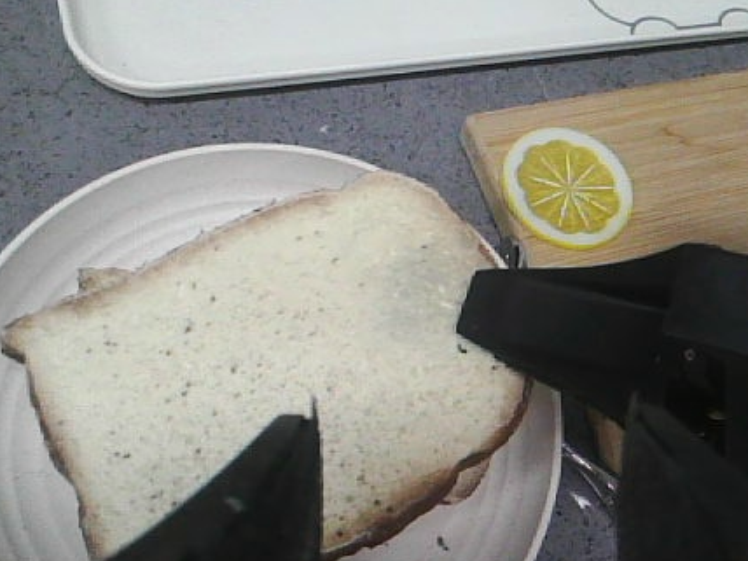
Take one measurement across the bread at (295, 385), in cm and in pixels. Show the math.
Physical size: about 11.3 cm
Opposite edges: (67, 476), (455, 322)
Size in the image = sqrt((455 - 67)^2 + (476 - 322)^2) = 417 px
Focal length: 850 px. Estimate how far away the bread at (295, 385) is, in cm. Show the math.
Distance = focal length * physical size / size in the image = 850 * 11.3 / 417 = 23.0 cm
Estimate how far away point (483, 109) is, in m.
0.395
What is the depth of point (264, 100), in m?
0.367
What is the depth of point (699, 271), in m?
0.181
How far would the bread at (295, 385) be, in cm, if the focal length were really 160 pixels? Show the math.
Distance = focal length * physical size / size in the image = 160 * 11.3 / 417 = 4.3 cm
